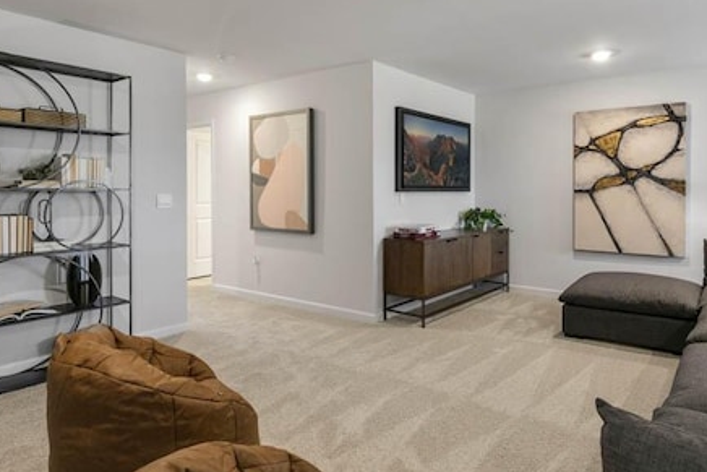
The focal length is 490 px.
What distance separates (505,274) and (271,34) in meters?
3.69

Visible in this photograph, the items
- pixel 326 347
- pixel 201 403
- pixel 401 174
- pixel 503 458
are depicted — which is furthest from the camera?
pixel 401 174

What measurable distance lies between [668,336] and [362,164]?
2.79 meters

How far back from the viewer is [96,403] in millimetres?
1635

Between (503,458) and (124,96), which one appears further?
(124,96)

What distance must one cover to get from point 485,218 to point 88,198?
12.3 feet

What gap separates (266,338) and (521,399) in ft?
6.96

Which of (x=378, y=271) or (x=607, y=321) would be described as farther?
(x=378, y=271)

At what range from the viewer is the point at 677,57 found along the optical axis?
13.0ft

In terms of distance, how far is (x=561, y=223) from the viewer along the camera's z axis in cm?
515

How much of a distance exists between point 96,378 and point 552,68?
4.38m

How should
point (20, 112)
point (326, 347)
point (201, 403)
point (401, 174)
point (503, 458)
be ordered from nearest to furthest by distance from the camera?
point (201, 403) → point (503, 458) → point (20, 112) → point (326, 347) → point (401, 174)

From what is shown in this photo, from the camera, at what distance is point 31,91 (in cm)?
347

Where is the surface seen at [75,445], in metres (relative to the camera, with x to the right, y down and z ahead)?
(-0.85, 0.64, 1.69)

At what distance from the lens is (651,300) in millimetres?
3457

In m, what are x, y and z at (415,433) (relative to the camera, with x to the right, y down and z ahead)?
(0.32, 0.97, 2.51)

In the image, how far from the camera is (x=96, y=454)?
1654 mm

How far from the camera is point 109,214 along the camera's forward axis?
3.83 metres

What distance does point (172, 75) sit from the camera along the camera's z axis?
419 cm

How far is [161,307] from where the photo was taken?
4.29 m

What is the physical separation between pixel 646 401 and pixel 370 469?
165 centimetres

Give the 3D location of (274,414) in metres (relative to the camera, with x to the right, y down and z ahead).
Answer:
(-0.41, 0.95, 2.81)

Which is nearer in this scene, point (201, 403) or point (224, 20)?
point (201, 403)
